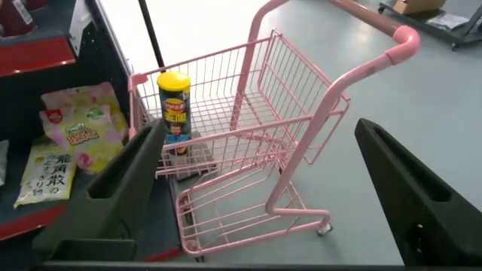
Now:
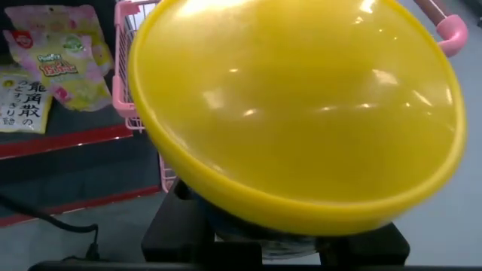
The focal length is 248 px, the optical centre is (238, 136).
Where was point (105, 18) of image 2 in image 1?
[119, 90]
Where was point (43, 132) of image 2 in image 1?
[67, 197]
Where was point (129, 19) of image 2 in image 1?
[138, 89]
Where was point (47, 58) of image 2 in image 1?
[73, 128]
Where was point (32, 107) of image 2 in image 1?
[58, 176]
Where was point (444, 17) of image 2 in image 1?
[396, 29]
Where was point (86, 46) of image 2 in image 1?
[105, 112]
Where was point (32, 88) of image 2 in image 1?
[59, 160]
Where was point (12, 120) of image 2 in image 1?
[40, 191]
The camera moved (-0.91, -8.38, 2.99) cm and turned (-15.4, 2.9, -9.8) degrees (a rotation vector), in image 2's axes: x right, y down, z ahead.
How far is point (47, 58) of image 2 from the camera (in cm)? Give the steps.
Match in image 1: (73, 128)
Lens distortion: small
Corrected for the turn = (73, 128) rotated by (15.4, -2.9, 9.8) degrees = (53, 25)
Parallax in y = 25 - 58 = -33 px
Pixels from centre = 25 - 136 = -111 px
Depth = (focal length · move down - pixels from centre · move ahead) / parallax = (248 · (-8.38) - (-111) · 2.99) / (-33) = (-2078.24 - (-331.89)) / (-33) = -1746.35 / (-33) = 52.9 cm
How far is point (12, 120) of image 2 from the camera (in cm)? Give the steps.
Match in image 1: (40, 191)
Lens distortion: small
Corrected for the turn = (40, 191) rotated by (15.4, -2.9, 9.8) degrees = (19, 88)
Parallax in y = 88 - 120 = -32 px
Pixels from centre = 88 - 136 = -48 px
Depth = (focal length · move down - pixels from centre · move ahead) / parallax = (248 · (-8.38) - (-48) · 2.99) / (-32) = (-2078.24 - (-143.52)) / (-32) = -1934.72 / (-32) = 60.5 cm
